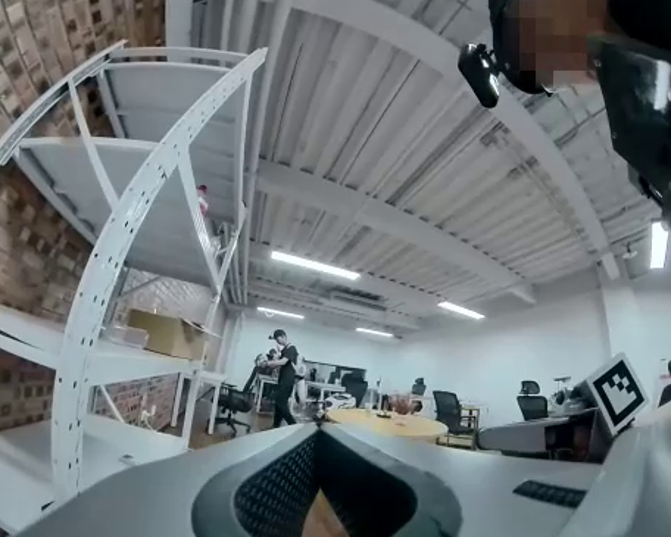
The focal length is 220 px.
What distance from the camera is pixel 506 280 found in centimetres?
311.2

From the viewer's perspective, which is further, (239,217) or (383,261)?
(383,261)

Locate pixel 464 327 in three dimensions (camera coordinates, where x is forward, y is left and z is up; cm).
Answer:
(460.1, -296.3, -126.4)

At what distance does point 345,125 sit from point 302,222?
4.928 ft

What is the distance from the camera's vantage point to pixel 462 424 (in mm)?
2782

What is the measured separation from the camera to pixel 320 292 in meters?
4.88

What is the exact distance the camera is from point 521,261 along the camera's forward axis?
2.99 meters

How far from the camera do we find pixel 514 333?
3615mm

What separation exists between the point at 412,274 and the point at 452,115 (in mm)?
2756

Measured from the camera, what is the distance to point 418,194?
2.35 metres

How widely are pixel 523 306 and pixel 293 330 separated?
4.91 metres

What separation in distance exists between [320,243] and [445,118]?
2.32 m

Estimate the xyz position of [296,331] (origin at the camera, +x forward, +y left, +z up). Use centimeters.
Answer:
(490.5, 89.8, -144.6)

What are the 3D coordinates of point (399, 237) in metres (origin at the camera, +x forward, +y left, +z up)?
(2.572, -0.740, 0.368)

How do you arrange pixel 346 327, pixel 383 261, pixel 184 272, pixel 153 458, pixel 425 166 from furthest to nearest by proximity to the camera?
1. pixel 346 327
2. pixel 383 261
3. pixel 425 166
4. pixel 184 272
5. pixel 153 458

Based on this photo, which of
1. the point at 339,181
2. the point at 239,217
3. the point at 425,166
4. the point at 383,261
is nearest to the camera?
the point at 239,217

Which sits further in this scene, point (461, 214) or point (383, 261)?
point (383, 261)

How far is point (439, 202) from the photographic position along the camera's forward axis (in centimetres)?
238.6

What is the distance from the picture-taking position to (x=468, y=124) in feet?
5.16

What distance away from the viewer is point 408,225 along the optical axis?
8.378 feet

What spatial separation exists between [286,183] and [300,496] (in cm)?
232.7

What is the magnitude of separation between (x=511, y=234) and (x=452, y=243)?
0.83 m

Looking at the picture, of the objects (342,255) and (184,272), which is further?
(342,255)
